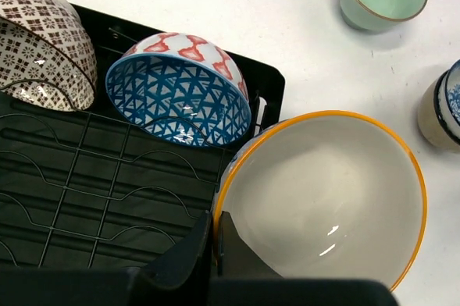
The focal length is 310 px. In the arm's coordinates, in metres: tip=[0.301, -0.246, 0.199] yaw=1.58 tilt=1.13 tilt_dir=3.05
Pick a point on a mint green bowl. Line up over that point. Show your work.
Mint green bowl: pixel (383, 7)
Going straight down, the gripper lands at: (188, 237)
Error right in the picture ≈ 0.252 m
Error up in the picture ≈ 0.320 m
Picture right, in the arm's axes = (cos(yaw), sin(yaw)) = (cos(1.58), sin(1.58)) = (-0.009, 1.000)
Picture up, in the arm's axes = (-sin(yaw), cos(yaw)) = (-1.000, -0.009)
Move = error right × picture right + error up × picture up = 0.252 × (-0.009, 1.000) + 0.320 × (-1.000, -0.009) = (-0.322, 0.249) m
New position = tip + move = (0.301, -0.246) + (-0.322, 0.249) = (-0.021, 0.003) m
Length of the move = √((-0.322)² + 0.249²) = 0.407 m
Lined up to begin with (within 0.02 m)? 0.407 ≥ 0.02, so no
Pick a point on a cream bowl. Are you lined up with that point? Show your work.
Cream bowl: pixel (324, 202)
Going straight down, the gripper lands at: (188, 237)
Error right in the picture ≈ 0.073 m
Error up in the picture ≈ 0.015 m
Picture right, in the arm's axes = (cos(yaw), sin(yaw)) = (cos(1.58), sin(1.58)) = (-0.009, 1.000)
Picture up, in the arm's axes = (-sin(yaw), cos(yaw)) = (-1.000, -0.009)
Move = error right × picture right + error up × picture up = 0.073 × (-0.009, 1.000) + 0.015 × (-1.000, -0.009) = (-0.016, 0.073) m
New position = tip + move = (0.301, -0.246) + (-0.016, 0.073) = (0.285, -0.173) m
Length of the move = √((-0.016)² + 0.073²) = 0.075 m
Lined up (within 0.02 m)? 0.075 ≥ 0.02, so no
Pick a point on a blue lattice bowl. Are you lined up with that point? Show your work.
Blue lattice bowl: pixel (180, 89)
Going straight down, the gripper lands at: (188, 237)
Error right in the picture ≈ -0.018 m
Error up in the picture ≈ 0.135 m
Picture right, in the arm's axes = (cos(yaw), sin(yaw)) = (cos(1.58), sin(1.58)) = (-0.009, 1.000)
Picture up, in the arm's axes = (-sin(yaw), cos(yaw)) = (-1.000, -0.009)
Move = error right × picture right + error up × picture up = -0.018 × (-0.009, 1.000) + 0.135 × (-1.000, -0.009) = (-0.135, -0.019) m
New position = tip + move = (0.301, -0.246) + (-0.135, -0.019) = (0.166, -0.265) m
Length of the move = √((-0.135)² + (-0.019)²) = 0.136 m
Lined up (within 0.02 m)? 0.136 ≥ 0.02, so no
